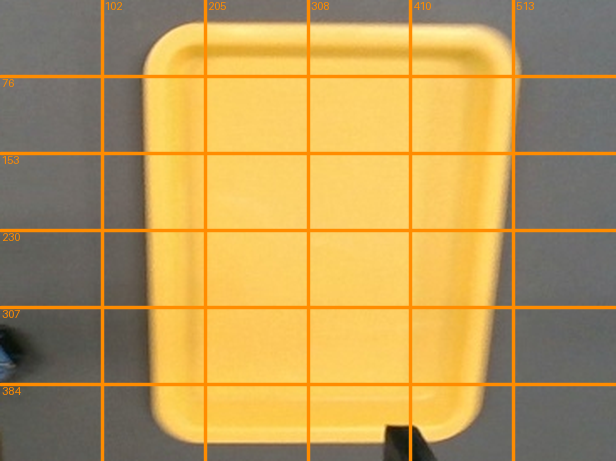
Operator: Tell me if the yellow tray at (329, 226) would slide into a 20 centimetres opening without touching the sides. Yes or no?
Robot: no
